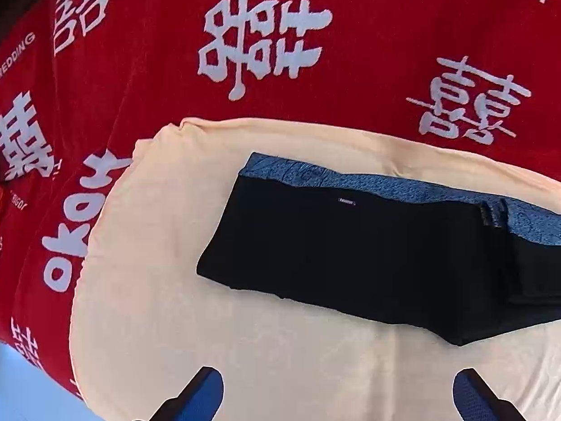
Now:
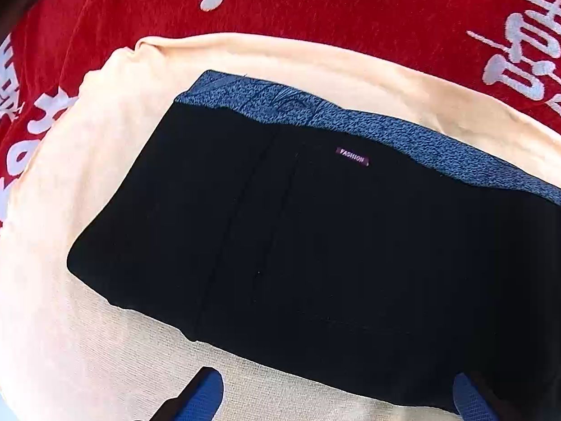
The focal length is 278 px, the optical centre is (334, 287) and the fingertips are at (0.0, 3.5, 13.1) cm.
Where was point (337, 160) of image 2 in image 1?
[339, 205]
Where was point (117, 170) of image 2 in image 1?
[206, 216]
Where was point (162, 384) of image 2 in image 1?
[258, 332]
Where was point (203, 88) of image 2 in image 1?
[255, 166]
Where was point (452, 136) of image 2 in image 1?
[403, 175]
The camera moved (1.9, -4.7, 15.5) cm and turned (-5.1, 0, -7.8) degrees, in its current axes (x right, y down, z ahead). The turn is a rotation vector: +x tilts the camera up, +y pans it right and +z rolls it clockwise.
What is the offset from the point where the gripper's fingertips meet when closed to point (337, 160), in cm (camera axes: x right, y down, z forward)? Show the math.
In image 1: (339, 205)
Lens distortion: too large to triangulate
Depth by eye: about 16.2 cm
Right of the camera: about 0.2 cm
Down from the camera: about -8.0 cm
From the fingertips = (right, down, depth) - fingertips = (0.2, -8.0, 16.2) - (0.0, 3.5, 13.1) = (0.2, -11.5, 3.1) cm
Would the fingertips close on that exact spot? no
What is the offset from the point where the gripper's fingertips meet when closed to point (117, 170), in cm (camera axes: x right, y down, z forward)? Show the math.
In image 1: (206, 216)
Lens distortion: too large to triangulate
Depth by eye: about 16.6 cm
Right of the camera: about -18.5 cm
Down from the camera: about -10.0 cm
From the fingertips = (right, down, depth) - fingertips = (-18.5, -10.0, 16.6) - (0.0, 3.5, 13.1) = (-18.5, -13.5, 3.5) cm
Would the fingertips close on that exact spot? no
